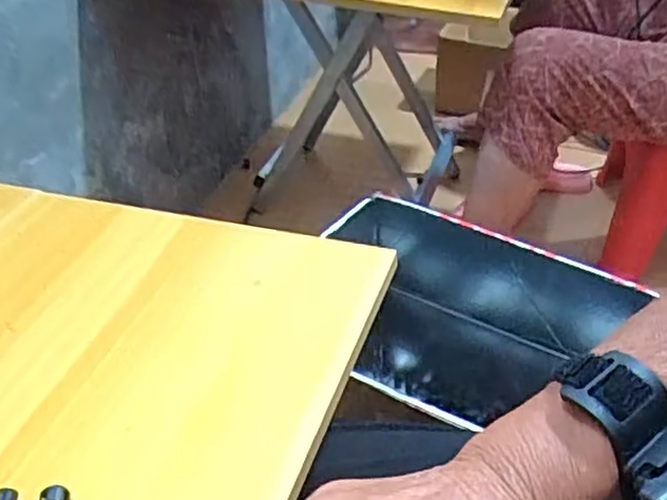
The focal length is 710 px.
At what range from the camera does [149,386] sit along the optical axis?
0.455 metres

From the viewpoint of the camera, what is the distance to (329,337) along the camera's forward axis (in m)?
0.479

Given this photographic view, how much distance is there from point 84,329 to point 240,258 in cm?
11.3

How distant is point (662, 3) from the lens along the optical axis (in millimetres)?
1066

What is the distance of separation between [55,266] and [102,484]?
0.659 feet

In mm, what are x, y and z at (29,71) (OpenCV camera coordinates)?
(-375, -219, 1030)

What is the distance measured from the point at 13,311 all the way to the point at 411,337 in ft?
2.075

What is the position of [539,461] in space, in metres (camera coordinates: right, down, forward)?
(0.082, 0.084, 0.264)

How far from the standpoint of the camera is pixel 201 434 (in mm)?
425

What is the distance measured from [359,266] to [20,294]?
0.228 m

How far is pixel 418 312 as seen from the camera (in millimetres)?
1030

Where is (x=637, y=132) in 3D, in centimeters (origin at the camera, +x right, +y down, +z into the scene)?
(45.8, -17.5, 102.9)

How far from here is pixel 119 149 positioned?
121.3 cm

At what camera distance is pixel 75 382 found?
0.460 metres

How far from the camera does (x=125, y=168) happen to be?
4.019ft

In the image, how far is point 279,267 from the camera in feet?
1.757
